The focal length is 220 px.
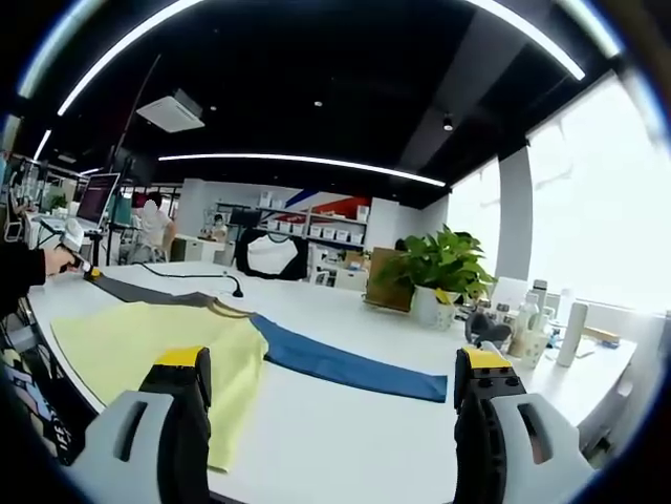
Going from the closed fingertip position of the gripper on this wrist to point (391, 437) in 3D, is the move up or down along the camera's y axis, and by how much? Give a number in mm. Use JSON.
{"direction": "down", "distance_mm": 155}

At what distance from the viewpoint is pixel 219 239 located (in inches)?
165.24

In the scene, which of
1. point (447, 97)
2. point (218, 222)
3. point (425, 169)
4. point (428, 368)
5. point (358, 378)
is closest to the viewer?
point (358, 378)

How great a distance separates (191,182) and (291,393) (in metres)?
7.212

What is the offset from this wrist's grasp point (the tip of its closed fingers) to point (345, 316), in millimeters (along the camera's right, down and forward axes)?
(28, 155, 563)

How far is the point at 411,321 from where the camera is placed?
0.723m

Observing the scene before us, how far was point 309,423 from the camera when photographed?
7.59 inches

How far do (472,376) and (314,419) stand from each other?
211 mm

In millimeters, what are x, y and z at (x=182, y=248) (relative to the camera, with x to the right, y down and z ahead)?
(-2677, -48, 3289)

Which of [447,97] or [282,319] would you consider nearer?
[282,319]

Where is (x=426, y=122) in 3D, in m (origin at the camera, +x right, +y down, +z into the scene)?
(1.202, -1.665, 2.329)

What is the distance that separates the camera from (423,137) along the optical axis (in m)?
2.684

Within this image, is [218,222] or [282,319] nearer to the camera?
[282,319]

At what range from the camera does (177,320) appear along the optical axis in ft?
1.153

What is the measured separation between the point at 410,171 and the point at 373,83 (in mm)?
2319

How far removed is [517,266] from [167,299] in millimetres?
2824

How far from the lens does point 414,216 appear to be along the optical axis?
5380 millimetres

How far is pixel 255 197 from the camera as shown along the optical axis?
556.8 cm

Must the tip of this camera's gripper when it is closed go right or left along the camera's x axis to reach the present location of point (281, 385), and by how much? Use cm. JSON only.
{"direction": "left", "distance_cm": 8.4}

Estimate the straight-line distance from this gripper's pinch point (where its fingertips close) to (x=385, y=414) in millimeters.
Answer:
192

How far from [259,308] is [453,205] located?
427.8 centimetres

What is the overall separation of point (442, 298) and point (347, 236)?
4678 mm

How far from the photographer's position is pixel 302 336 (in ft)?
1.484

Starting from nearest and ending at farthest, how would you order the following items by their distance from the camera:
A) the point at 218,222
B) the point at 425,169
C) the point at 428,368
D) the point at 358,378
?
1. the point at 358,378
2. the point at 428,368
3. the point at 425,169
4. the point at 218,222

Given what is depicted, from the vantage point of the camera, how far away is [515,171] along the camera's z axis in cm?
190.1

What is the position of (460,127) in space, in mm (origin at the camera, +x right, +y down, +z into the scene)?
(1644, -1591, 2176)

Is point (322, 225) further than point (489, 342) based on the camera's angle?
Yes
